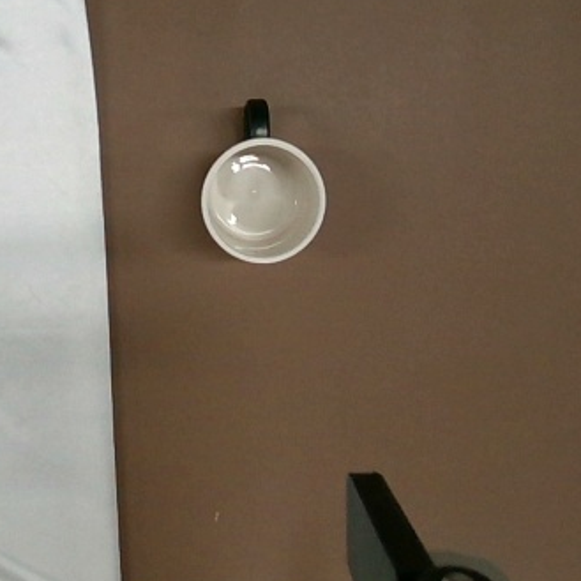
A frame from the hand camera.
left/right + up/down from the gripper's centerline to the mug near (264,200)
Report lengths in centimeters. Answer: right: 7.7cm / up: 4.2cm
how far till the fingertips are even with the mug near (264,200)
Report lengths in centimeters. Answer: 43.9cm
